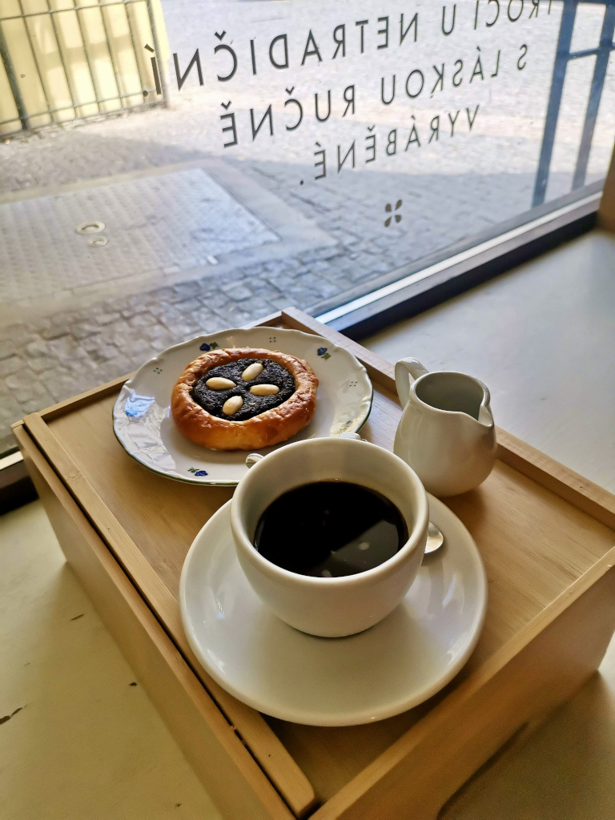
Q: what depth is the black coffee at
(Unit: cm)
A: 47.8
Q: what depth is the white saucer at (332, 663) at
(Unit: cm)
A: 46.4
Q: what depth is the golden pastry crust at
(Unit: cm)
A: 60.6
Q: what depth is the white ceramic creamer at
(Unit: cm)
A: 54.1
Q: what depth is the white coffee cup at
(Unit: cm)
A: 42.7
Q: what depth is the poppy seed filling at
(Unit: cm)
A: 64.8
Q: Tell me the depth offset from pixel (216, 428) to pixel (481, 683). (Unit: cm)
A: -14.1
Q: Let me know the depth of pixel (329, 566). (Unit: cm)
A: 45.7
